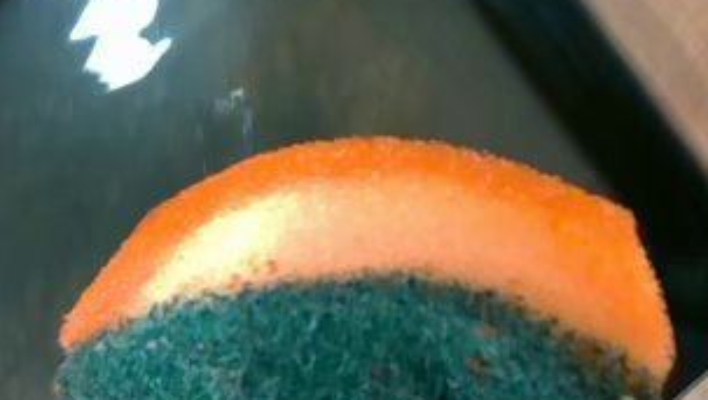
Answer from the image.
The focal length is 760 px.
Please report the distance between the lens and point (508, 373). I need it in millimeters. 67mm.
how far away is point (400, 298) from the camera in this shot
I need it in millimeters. 65mm.
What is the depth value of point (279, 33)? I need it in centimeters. 19.9cm.
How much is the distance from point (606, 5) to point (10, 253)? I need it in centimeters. 17.3cm.
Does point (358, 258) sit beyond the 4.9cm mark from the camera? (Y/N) Y.
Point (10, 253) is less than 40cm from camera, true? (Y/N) Y.
